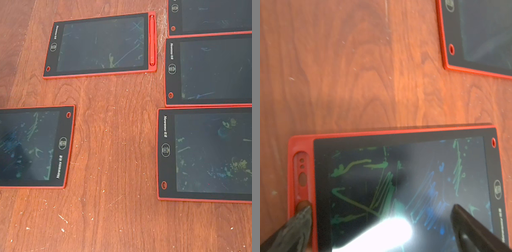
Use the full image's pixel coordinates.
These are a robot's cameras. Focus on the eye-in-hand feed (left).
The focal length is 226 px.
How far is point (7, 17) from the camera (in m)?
0.507
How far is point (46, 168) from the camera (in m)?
0.363
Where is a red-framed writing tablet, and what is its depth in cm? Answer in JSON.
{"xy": [11, 146], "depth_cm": 38.3}
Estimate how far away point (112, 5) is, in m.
0.482
